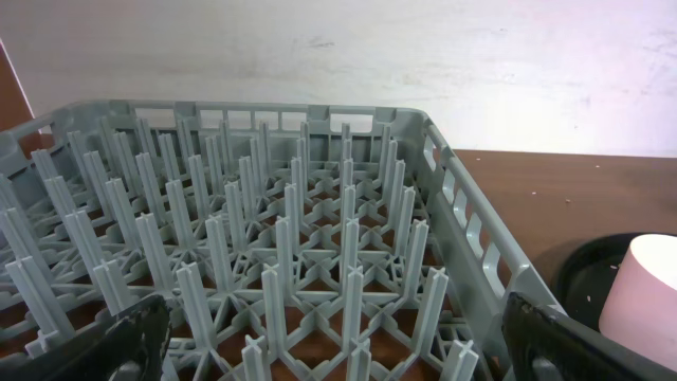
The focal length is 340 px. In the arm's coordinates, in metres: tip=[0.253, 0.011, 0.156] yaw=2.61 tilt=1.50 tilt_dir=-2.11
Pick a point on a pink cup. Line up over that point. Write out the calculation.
Pink cup: pixel (645, 296)
Spot straight below the gripper: below the image
Offset right in the image ≈ 0.217 m
Offset up in the image ≈ 0.102 m
Image right, in the arm's axes = (cos(yaw), sin(yaw)) = (cos(2.61), sin(2.61)) = (-0.862, 0.507)
Image up, in the arm's axes = (-sin(yaw), cos(yaw)) = (-0.507, -0.862)
Move = offset right * image right + offset up * image up = 0.217 * (-0.862, 0.507) + 0.102 * (-0.507, -0.862) = (-0.239, 0.022) m
New position = tip + move = (0.253, 0.011) + (-0.239, 0.022) = (0.014, 0.033) m
Distance to move = sqrt((-0.239)^2 + 0.022^2) = 0.240 m
Already lined up (within 0.02 m)? 0.240 >= 0.02, so no
